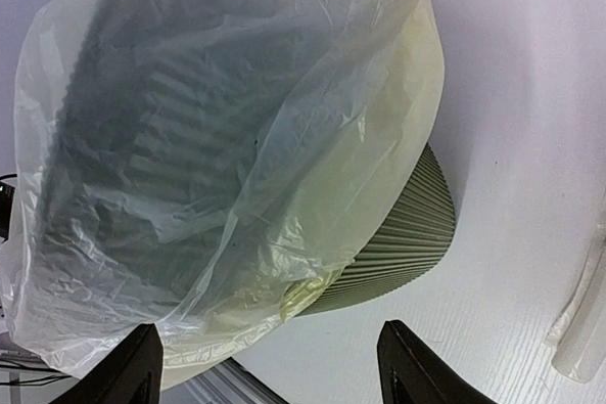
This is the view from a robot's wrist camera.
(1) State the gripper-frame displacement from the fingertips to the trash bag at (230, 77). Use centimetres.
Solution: 1.1 cm left / 6.6 cm up / 4.1 cm forward.
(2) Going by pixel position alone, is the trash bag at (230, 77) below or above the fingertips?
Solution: Above.
